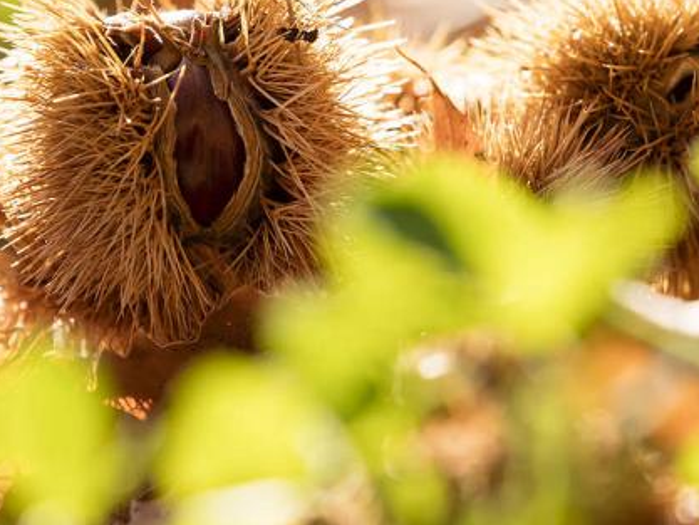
From where the picture was taken, the blurred green leaf at x=463, y=270 is about 24 cm away.
Taking its longest dimension, the blurred green leaf at x=463, y=270 measures about 5 cm.
In camera coordinates, the dry brown leaf at x=446, y=118 has a depth of 33 cm.
